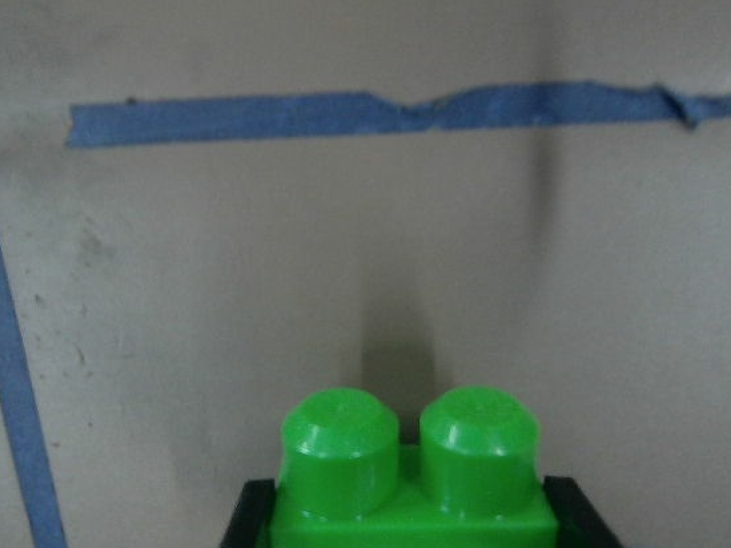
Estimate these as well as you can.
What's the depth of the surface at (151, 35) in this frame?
About 14.5 centimeters.
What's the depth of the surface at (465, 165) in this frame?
About 15.3 centimeters.
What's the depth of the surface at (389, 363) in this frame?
About 16.9 centimeters.
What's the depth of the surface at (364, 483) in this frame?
About 13.2 centimeters.
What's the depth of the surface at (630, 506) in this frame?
About 18.3 centimeters.
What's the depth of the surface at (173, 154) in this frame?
About 15.3 centimeters.
